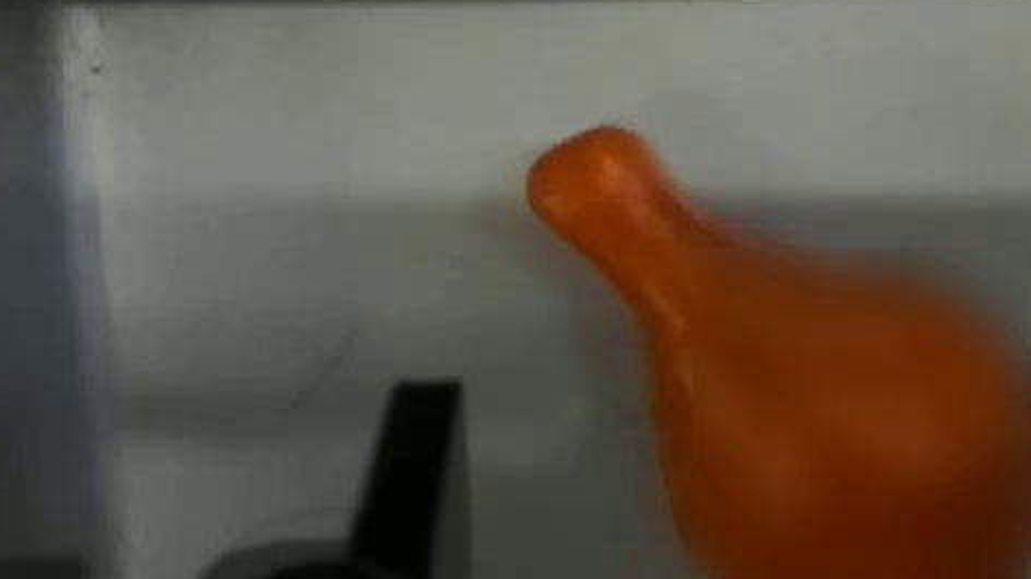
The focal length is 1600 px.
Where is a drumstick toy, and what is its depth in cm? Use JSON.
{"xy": [844, 435], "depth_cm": 17.1}
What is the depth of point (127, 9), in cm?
20.3
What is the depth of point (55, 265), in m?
0.207
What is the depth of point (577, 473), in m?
0.209
